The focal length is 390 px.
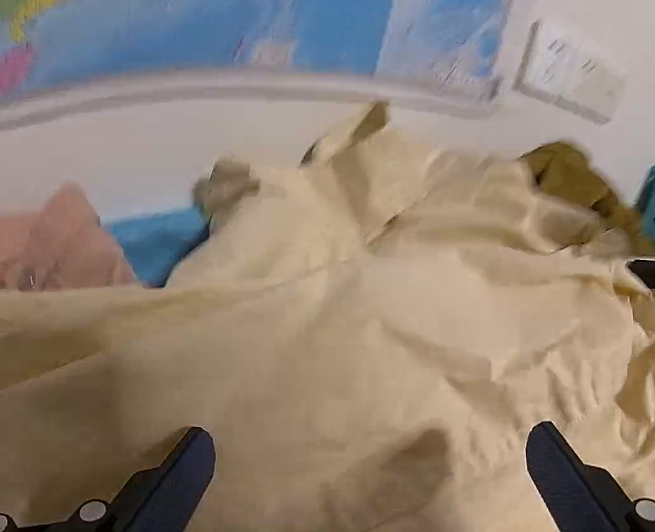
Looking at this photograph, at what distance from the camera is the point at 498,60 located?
340mm

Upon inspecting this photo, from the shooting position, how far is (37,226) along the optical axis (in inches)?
7.92

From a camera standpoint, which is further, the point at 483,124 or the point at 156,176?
the point at 483,124

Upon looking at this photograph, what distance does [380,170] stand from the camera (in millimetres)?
290

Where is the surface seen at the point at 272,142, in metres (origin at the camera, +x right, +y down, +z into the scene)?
(-0.046, -0.101, 0.304)

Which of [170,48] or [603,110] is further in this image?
[603,110]

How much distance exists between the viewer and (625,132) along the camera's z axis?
512 millimetres

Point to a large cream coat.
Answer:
(335, 340)

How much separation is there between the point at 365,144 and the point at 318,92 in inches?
2.35

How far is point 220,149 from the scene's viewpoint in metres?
0.288

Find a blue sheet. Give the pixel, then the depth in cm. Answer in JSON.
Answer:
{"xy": [156, 244], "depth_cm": 28.0}

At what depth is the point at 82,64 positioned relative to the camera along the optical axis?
0.197 m

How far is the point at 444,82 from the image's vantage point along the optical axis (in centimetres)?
33.3

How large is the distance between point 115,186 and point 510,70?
0.393 metres

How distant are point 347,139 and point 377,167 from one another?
5.9 centimetres

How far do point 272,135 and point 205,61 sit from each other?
8.4 cm

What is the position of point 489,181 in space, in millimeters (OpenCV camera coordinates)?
(128, -71, 289)

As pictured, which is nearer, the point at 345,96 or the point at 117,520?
the point at 117,520

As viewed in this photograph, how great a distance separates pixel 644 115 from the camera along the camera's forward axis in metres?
0.508
